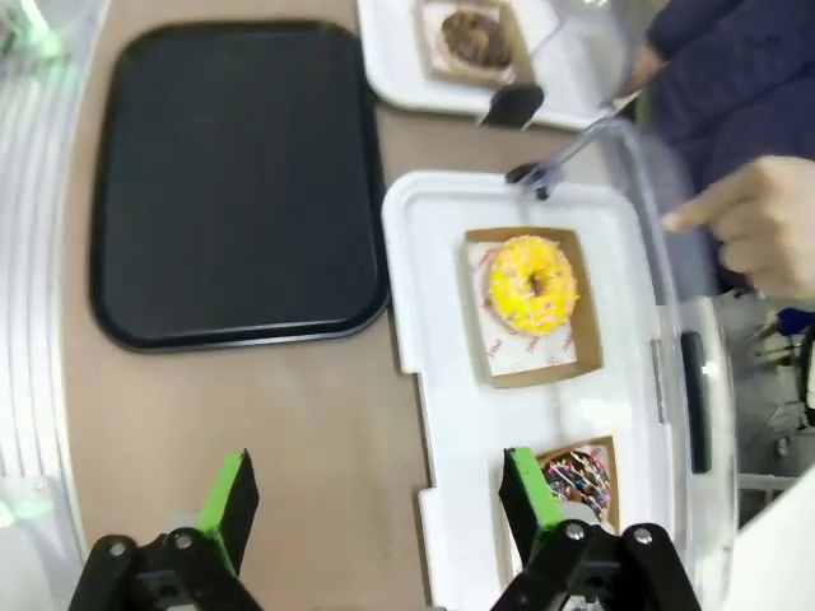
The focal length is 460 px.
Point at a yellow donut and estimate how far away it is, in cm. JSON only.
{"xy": [532, 285], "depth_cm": 42.3}
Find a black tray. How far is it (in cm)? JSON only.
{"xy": [238, 200], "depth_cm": 37.4}
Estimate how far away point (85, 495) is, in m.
0.290
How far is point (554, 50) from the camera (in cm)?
52.1
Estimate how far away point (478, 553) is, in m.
0.372
